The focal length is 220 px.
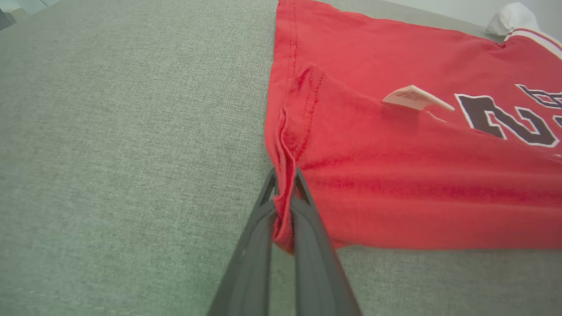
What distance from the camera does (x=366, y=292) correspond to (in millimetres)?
101

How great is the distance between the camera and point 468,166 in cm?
13.2

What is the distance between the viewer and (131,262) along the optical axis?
0.315 feet

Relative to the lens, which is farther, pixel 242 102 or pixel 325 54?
pixel 325 54

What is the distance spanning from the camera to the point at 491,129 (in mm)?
152

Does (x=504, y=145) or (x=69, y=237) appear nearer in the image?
(x=69, y=237)

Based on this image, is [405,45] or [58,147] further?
[405,45]

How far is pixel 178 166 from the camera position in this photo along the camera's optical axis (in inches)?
4.64

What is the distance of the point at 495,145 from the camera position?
5.38 inches

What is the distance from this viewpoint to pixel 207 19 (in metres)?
0.194

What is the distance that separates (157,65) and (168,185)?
10.0cm

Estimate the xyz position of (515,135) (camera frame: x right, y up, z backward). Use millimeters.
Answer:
(175, 23, -150)

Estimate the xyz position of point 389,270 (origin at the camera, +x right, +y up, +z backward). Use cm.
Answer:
(5.4, -5.3, -10.6)

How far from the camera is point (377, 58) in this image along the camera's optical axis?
18.5cm

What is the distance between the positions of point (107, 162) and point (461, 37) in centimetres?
33.8

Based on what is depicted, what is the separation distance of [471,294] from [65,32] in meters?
0.353

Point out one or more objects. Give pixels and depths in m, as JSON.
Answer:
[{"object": "garment", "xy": [395, 153], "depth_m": 0.131}]

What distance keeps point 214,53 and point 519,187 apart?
22.7 centimetres
